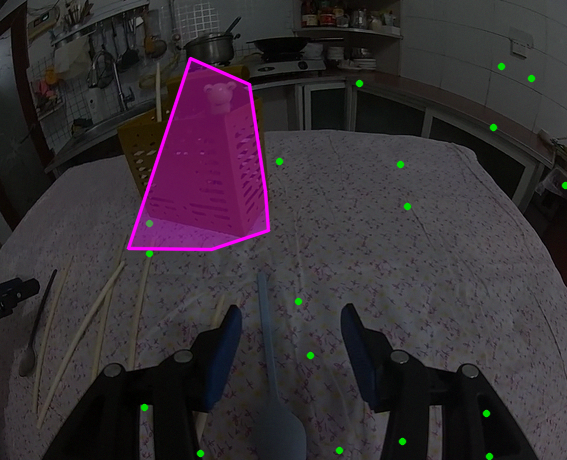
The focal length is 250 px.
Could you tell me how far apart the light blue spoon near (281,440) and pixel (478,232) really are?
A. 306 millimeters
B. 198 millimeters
A. 306 millimeters
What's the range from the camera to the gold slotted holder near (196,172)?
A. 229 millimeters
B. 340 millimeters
A. 229 millimeters
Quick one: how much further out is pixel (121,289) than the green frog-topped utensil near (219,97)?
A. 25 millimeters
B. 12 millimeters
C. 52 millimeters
C. 52 millimeters
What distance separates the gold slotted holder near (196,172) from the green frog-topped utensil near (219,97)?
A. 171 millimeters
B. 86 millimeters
B. 86 millimeters
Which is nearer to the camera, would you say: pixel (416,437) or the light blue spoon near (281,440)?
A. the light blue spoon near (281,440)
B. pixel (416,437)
B. pixel (416,437)
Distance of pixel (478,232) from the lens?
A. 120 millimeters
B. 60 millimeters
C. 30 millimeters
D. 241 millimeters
D. 241 millimeters
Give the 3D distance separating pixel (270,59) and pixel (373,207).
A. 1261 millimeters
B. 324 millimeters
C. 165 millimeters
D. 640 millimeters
A. 1261 millimeters
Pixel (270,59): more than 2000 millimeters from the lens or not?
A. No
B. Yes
A. No
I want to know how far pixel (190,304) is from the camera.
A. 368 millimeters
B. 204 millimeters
B. 204 millimeters
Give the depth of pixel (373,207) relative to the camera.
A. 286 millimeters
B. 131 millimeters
A. 286 millimeters
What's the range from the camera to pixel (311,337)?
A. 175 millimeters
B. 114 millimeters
A. 175 millimeters
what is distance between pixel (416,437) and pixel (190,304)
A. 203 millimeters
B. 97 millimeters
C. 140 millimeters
A. 203 millimeters
